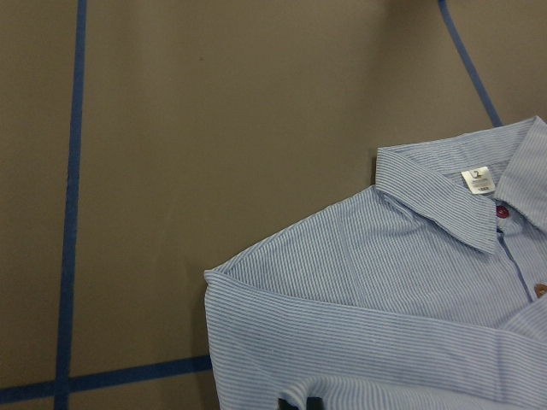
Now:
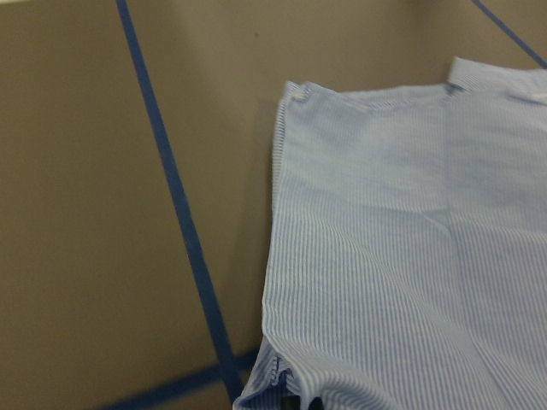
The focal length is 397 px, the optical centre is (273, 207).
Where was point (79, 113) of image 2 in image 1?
[7, 99]
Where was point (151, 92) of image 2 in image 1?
[77, 86]
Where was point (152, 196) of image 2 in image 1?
[45, 194]
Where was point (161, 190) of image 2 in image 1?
[55, 189]
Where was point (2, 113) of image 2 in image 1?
out of view
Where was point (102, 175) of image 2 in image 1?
[9, 166]
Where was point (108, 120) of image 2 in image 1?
[30, 110]
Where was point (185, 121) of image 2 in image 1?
[97, 122]
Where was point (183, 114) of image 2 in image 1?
[97, 115]
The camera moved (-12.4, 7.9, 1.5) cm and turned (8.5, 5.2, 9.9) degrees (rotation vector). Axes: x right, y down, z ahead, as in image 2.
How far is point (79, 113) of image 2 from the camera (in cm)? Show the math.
Same point in image 1: (7, 99)
Lens distortion: small
With the camera's turn undone = (7, 99) rotated by (-8.5, -5.2, -9.9) degrees = (-53, 207)
Shift in x = -53 - 79 = -132 px
Pixels from centre = -53 - 273 = -326 px
Depth = (focal length * move right - pixels from centre * move ahead) / shift = (397 * (-12.4) - (-326) * 1.5) / (-132) = (-4922.8 - (-489)) / (-132) = -4433.8 / (-132) = 33.6 cm
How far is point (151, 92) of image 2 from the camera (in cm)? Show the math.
Same point in image 1: (77, 86)
Lens distortion: small
With the camera's turn undone = (77, 86) rotated by (-8.5, -5.2, -9.9) degrees = (23, 182)
Shift in x = 23 - 151 = -128 px
Pixels from centre = 23 - 273 = -250 px
Depth = (focal length * move right - pixels from centre * move ahead) / shift = (397 * (-12.4) - (-250) * 1.5) / (-128) = (-4922.8 - (-375)) / (-128) = -4547.8 / (-128) = 35.5 cm
